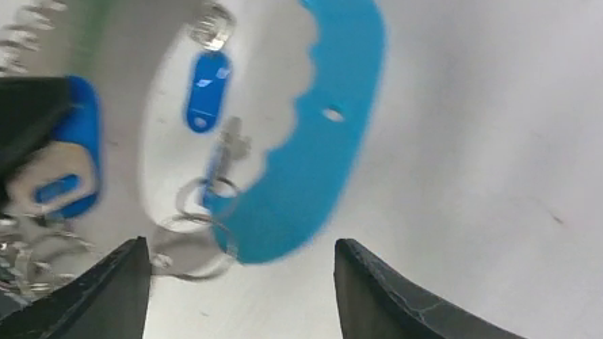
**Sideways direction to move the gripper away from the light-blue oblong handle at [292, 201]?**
Left.

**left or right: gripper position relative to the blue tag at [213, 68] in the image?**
Right.

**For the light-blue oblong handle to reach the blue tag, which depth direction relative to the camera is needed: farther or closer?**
Farther.

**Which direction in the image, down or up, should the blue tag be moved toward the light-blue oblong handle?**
Down.

